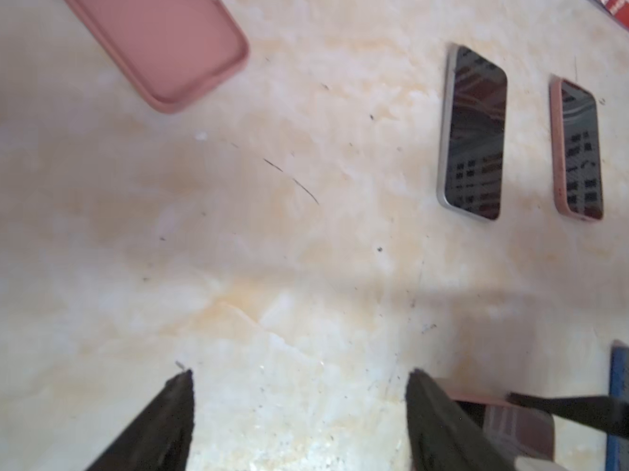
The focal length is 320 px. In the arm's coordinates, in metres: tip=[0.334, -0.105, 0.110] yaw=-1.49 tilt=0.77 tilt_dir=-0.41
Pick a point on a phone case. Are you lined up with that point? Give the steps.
Phone case: at (556, 81)
Where the gripper would land, going straight down: (224, 338)
Offset right in the image: about 0.362 m
Offset up in the image: about 0.234 m
Image right, in the arm's axes = (cos(yaw), sin(yaw)) = (cos(-1.49), sin(-1.49)) = (0.081, -0.997)
Image up, in the arm's axes = (-sin(yaw), cos(yaw)) = (0.997, 0.081)
Move = offset right * image right + offset up * image up = 0.362 * (0.081, -0.997) + 0.234 * (0.997, 0.081) = (0.263, -0.342) m
Goal = tip + move = (0.334, -0.105) + (0.263, -0.342) = (0.597, -0.447) m
Length of the move = sqrt(0.263^2 + (-0.342)^2) = 0.431 m
Lined up (within 0.02 m)? 0.431 >= 0.02, so no
